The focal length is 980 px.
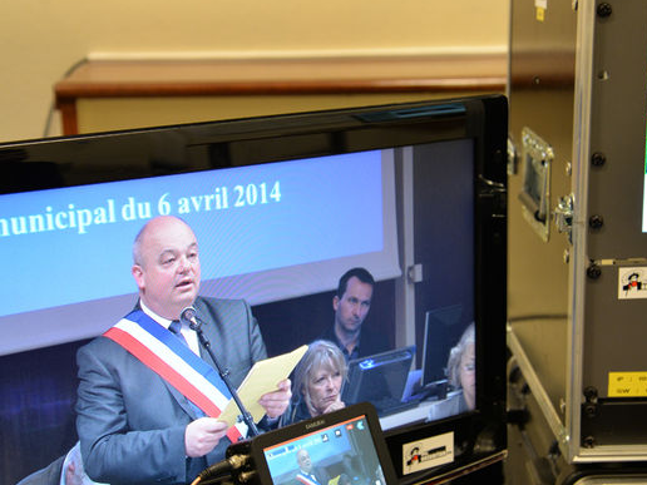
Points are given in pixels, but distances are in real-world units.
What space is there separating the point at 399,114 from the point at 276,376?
285mm

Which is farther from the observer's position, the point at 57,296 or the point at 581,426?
the point at 581,426

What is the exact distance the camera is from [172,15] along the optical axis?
6.59ft

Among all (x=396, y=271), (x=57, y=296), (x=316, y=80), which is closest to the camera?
(x=57, y=296)

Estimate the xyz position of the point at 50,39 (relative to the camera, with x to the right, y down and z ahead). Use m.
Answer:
(-0.55, -0.41, 2.00)

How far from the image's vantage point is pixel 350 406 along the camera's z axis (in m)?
0.97

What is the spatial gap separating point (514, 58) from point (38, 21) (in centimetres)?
109

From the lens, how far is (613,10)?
0.97 m

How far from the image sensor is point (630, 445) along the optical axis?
107cm

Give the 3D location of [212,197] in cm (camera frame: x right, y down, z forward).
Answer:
(-10, -4, 91)

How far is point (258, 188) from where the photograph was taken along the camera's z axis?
927 millimetres

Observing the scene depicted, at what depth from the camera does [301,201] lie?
0.95 metres

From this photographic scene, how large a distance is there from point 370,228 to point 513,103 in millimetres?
466

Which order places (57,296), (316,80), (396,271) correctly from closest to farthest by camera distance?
(57,296), (396,271), (316,80)

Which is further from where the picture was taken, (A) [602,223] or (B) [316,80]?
(B) [316,80]

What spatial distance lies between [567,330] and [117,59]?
126cm

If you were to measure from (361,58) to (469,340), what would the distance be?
1.07 metres

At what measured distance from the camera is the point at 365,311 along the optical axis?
996 mm

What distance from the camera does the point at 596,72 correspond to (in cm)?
98

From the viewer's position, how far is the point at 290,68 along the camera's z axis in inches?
76.8

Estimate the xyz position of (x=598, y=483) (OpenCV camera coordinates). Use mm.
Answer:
(299, 261, 1057)

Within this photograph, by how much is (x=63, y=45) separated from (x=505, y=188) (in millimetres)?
1248
